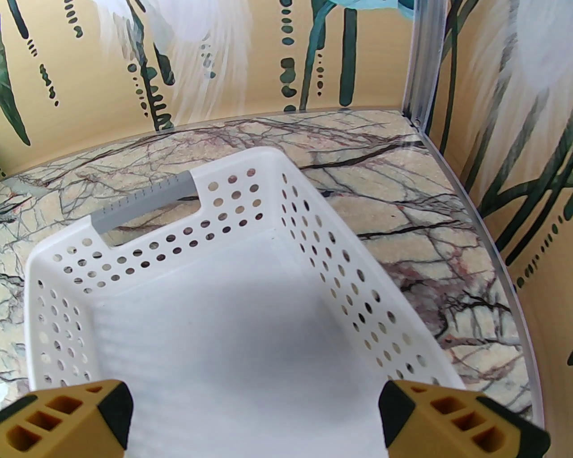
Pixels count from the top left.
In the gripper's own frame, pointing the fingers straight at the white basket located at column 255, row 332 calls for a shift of 4 mm to the left and 77 mm down.
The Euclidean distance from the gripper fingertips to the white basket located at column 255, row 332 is 124 mm.
